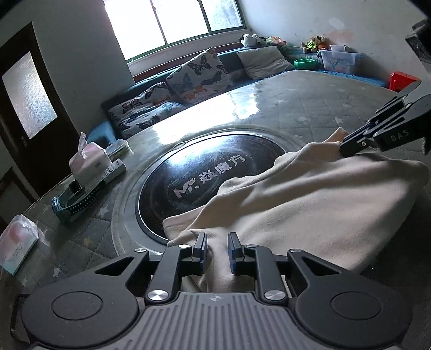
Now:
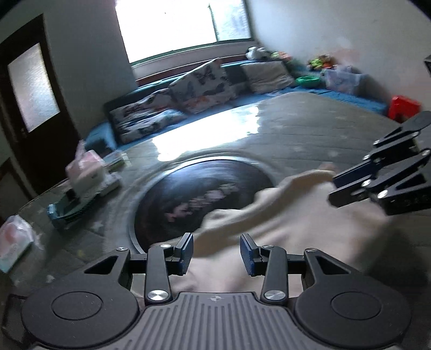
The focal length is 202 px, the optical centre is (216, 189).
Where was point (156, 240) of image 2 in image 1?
[164, 217]
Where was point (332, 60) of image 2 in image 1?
[326, 42]
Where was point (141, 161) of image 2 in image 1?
[143, 146]
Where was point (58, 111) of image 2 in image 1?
[56, 116]
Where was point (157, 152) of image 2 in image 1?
[159, 136]
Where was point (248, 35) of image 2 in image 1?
[240, 24]
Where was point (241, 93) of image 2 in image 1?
[238, 81]
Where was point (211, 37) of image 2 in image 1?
[204, 29]
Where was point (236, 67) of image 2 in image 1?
[231, 55]
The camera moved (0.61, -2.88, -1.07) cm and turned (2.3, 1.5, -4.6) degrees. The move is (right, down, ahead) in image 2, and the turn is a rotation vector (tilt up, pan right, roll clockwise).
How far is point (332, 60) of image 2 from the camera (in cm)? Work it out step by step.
Same point in image 1: (326, 42)
Lens distortion: too large to triangulate
Estimated depth: about 173.8 cm
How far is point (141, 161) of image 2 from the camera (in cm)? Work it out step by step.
Same point in image 1: (143, 146)
Lens distortion: too large to triangulate
Estimated depth: about 45.6 cm
